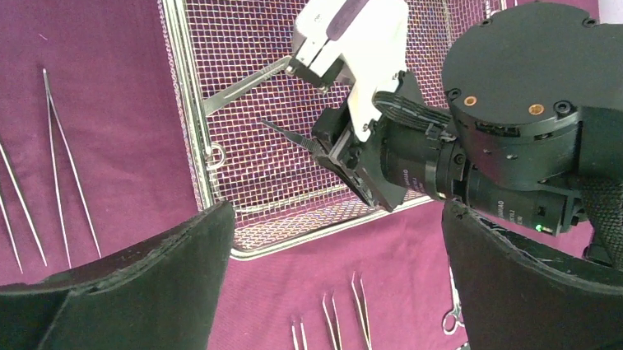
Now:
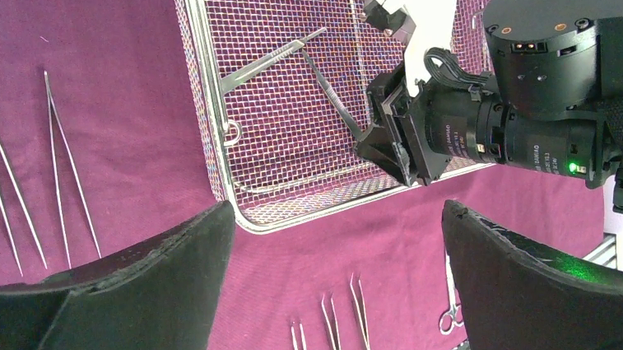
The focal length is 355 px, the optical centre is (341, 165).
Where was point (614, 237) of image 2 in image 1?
out of view
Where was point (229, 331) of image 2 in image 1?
[229, 329]
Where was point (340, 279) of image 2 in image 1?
[341, 278]
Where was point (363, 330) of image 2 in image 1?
[365, 330]
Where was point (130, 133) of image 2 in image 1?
[129, 131]
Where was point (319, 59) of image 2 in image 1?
hidden
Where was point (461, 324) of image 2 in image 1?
[463, 324]
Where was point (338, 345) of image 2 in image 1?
[339, 344]
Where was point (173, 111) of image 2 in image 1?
[172, 109]
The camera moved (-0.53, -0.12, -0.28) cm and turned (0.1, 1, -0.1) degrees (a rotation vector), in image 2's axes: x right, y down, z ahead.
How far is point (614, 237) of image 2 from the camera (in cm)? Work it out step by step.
Match in image 1: out of view, so can't triangulate
Depth by eye ~ 74.8 cm
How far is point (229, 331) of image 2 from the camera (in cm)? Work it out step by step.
Match in image 1: (229, 329)
Lens distortion: small
Corrected for the turn = (229, 329) rotated by (-0.1, -1, 0.1) degrees = (222, 330)
Disparity in x = 222 - 229 = -7 px, too small to triangulate
Depth by eye ~ 29.9 cm
